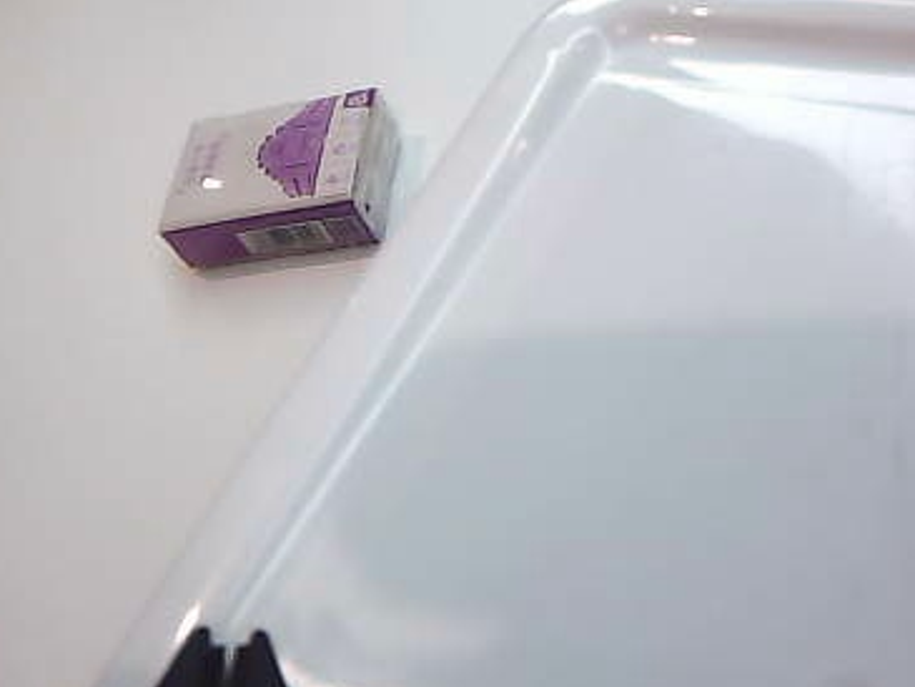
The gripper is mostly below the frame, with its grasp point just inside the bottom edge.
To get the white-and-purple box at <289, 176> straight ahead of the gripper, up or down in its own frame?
It's down.
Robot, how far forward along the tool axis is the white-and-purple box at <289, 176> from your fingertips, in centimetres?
It's 27.2 centimetres.
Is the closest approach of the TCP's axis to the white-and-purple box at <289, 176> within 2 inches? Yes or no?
No
